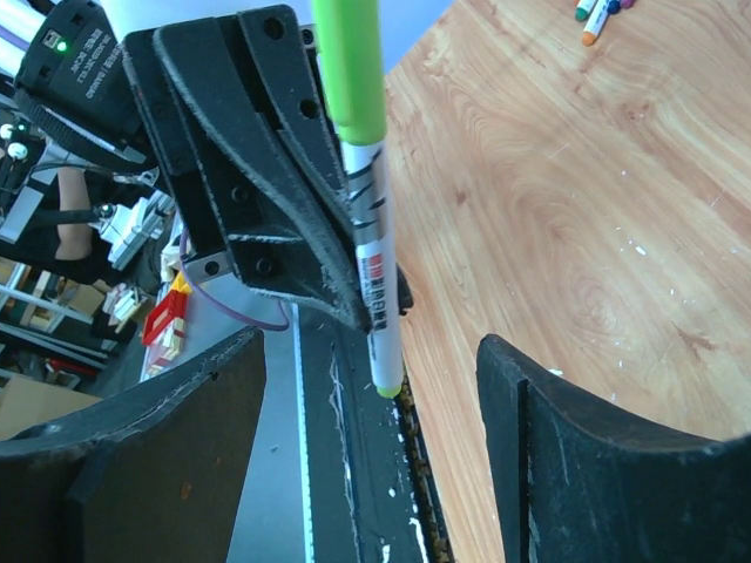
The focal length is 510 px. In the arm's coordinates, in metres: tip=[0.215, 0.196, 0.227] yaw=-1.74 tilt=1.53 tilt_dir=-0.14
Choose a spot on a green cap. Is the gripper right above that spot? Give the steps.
Green cap: pixel (349, 35)
Where the gripper would land: (374, 341)
Error right in the image: about 0.056 m (measured parallel to the ground, though from here the point appears left of the landing spot)
Error up in the image: about 0.014 m
Image right, in the arm's axes = (cos(yaw), sin(yaw)) = (cos(-1.74), sin(-1.74)) = (-0.168, -0.986)
Image up, in the arm's axes = (-sin(yaw), cos(yaw)) = (0.986, -0.168)
Move = error right * image right + error up * image up = 0.056 * (-0.168, -0.986) + 0.014 * (0.986, -0.168) = (0.004, -0.058) m
New position = tip + move = (0.215, 0.196) + (0.004, -0.058) = (0.219, 0.138) m
Distance to move = sqrt(0.004^2 + (-0.058)^2) = 0.058 m
Lined up (within 0.02 m)? 0.058 >= 0.02, so no
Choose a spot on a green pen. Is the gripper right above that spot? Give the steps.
Green pen: pixel (356, 120)
Where the gripper would land: (374, 341)
Error right in the image: about 0.045 m (measured parallel to the ground, though from here the point appears left of the landing spot)
Error up in the image: about 0.012 m
Image right, in the arm's axes = (cos(yaw), sin(yaw)) = (cos(-1.74), sin(-1.74)) = (-0.168, -0.986)
Image up, in the arm's axes = (-sin(yaw), cos(yaw)) = (0.986, -0.168)
Move = error right * image right + error up * image up = 0.045 * (-0.168, -0.986) + 0.012 * (0.986, -0.168) = (0.004, -0.046) m
New position = tip + move = (0.215, 0.196) + (0.004, -0.046) = (0.219, 0.150) m
Distance to move = sqrt(0.004^2 + (-0.046)^2) = 0.046 m
Lined up (within 0.02 m)? 0.046 >= 0.02, so no
